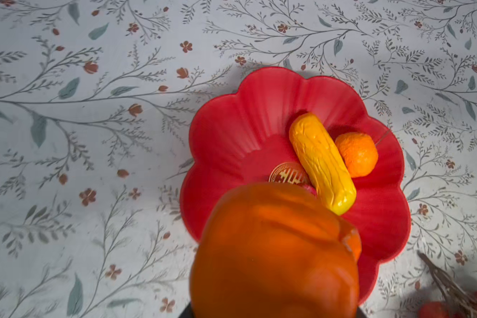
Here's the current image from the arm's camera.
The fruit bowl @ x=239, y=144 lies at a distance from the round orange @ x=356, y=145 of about 5.3 in.
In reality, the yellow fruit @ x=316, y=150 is 1.6 in wide.
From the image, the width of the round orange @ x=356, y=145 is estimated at 1.5 in.
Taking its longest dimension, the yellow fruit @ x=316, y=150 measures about 4.5 in.
